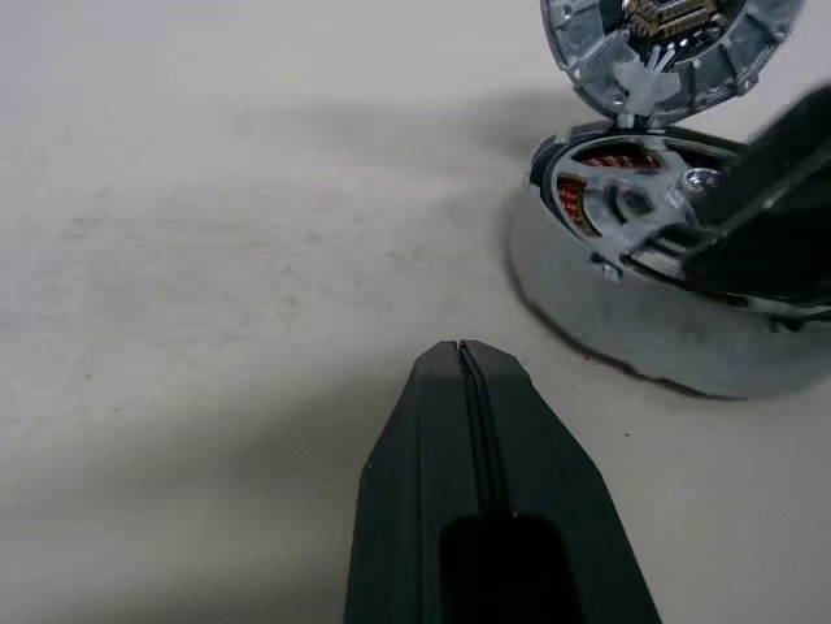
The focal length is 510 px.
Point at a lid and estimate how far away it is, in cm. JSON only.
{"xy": [658, 61], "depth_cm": 14.9}
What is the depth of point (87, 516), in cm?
9.0
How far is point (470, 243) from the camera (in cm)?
15.7
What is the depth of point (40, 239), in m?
0.143
